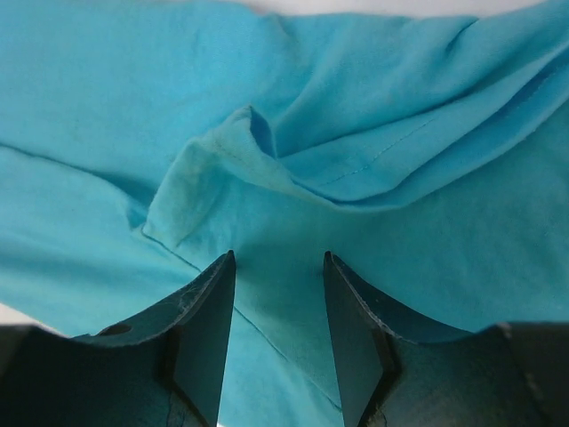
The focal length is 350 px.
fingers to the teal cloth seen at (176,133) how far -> 80 mm
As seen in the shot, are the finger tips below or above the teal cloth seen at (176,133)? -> below
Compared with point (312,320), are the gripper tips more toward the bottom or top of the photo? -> top
